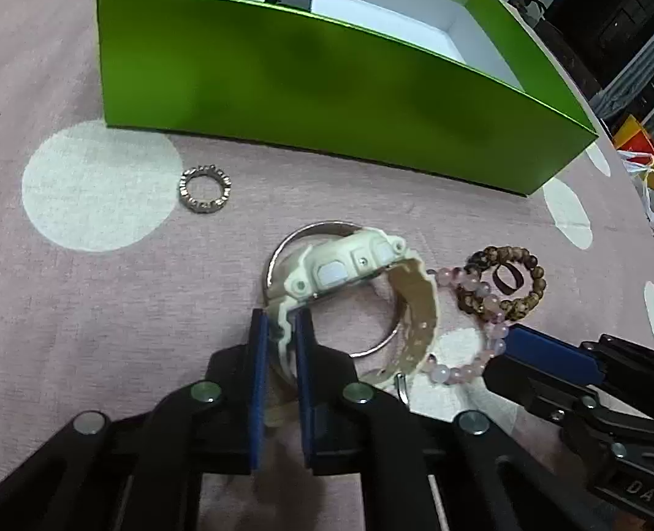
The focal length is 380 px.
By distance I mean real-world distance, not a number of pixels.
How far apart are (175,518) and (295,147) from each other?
16.5 cm

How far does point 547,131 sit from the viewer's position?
7.02 inches

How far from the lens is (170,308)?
12.7cm

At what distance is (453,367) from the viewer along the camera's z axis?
6.49 inches

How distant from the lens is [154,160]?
146mm

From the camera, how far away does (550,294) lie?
0.711ft

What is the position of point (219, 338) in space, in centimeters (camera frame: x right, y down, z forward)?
(-3.8, 2.7, 13.0)

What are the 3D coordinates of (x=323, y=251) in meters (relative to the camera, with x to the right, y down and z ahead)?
(-0.001, -0.004, 0.118)

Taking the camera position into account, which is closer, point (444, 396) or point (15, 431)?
point (15, 431)

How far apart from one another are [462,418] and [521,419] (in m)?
0.13

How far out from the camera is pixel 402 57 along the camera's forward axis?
130mm

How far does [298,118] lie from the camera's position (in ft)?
0.52

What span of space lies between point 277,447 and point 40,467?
0.09m

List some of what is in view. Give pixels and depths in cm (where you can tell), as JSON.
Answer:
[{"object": "metal bangle", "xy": [310, 232]}, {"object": "green open box", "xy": [310, 93], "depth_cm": 14.4}, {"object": "cream watch", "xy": [353, 264], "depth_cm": 11.8}, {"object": "small studded ring", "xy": [207, 189]}]

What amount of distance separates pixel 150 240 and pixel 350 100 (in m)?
0.10

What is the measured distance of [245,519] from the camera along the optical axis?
0.11 m

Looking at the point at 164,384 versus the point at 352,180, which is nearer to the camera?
the point at 164,384

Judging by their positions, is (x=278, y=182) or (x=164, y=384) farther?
(x=278, y=182)
